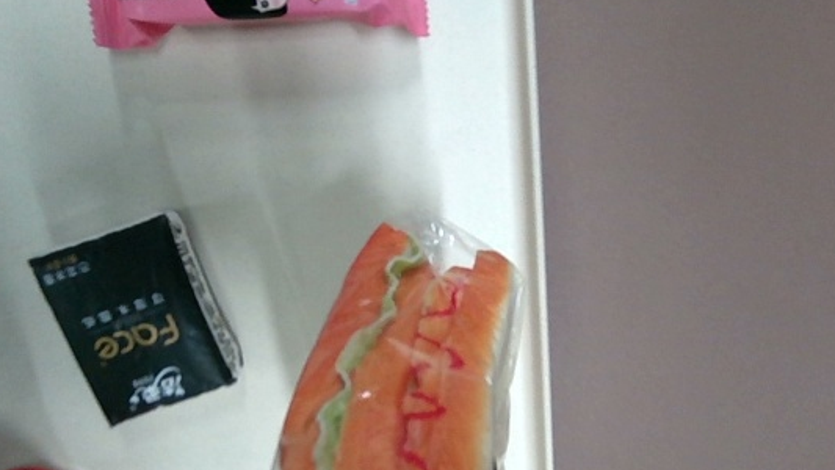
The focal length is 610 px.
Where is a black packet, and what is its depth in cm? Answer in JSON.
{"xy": [152, 340], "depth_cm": 23.0}
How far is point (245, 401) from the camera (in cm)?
26.7
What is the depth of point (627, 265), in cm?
28.1
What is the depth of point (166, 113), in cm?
24.4
